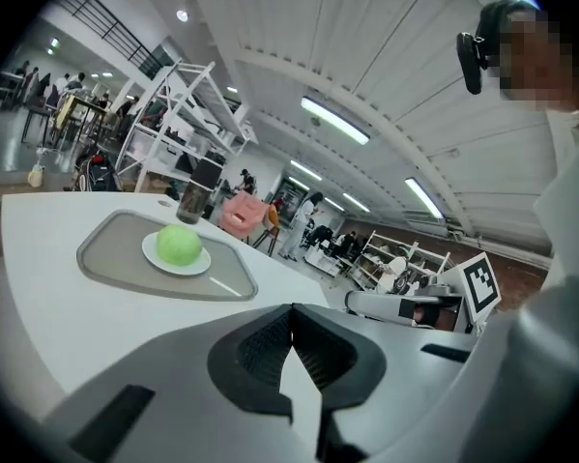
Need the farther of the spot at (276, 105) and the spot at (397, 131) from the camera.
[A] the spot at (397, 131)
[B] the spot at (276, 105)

B

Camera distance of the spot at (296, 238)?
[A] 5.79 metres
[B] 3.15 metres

B

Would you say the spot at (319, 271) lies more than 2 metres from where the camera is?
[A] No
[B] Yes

B

